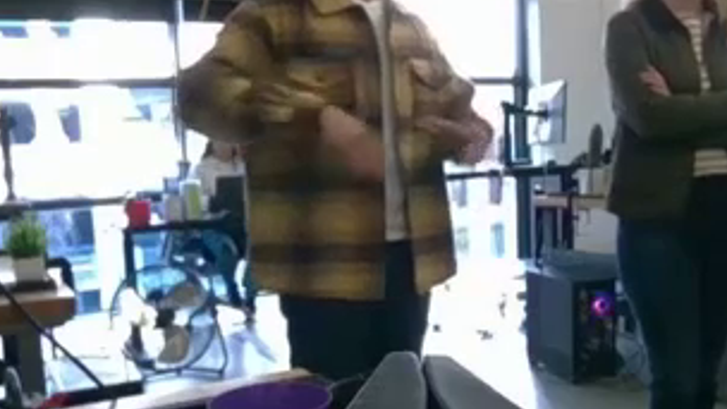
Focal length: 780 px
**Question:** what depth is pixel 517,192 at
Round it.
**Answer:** Roughly 15 ft.

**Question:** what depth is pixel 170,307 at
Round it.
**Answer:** Roughly 15 ft.

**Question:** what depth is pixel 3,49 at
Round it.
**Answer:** Roughly 15 ft.

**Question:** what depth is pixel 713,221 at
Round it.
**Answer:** Roughly 7 ft.

